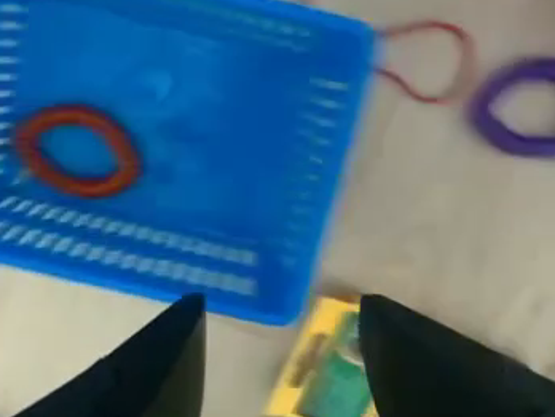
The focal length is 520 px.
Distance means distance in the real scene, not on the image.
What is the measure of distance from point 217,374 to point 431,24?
0.643 feet

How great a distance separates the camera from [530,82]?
237mm

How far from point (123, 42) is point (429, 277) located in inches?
7.12

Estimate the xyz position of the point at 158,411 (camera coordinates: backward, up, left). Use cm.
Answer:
(-6.5, -2.6, 1.6)

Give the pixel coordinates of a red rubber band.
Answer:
[75,150]

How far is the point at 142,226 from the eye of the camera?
243mm

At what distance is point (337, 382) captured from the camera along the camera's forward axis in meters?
0.260

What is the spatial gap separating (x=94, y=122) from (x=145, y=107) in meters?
0.024

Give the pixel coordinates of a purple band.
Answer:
(539, 104)

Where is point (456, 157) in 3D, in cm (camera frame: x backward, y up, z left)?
(-24.5, 2.3, -8.2)

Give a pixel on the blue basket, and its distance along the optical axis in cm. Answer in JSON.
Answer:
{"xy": [153, 88], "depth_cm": 22.9}

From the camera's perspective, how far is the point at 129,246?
8.75 inches

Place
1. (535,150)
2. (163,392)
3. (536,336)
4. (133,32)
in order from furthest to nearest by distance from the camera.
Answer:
(536,336) > (535,150) > (133,32) > (163,392)

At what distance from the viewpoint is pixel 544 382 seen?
0.070 metres

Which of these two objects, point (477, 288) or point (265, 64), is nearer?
point (265, 64)

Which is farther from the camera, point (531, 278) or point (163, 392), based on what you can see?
point (531, 278)

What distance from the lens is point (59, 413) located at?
57mm

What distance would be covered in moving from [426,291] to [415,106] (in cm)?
9.1

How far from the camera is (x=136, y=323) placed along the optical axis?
0.258 metres

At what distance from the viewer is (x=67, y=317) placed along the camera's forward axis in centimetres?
25.5
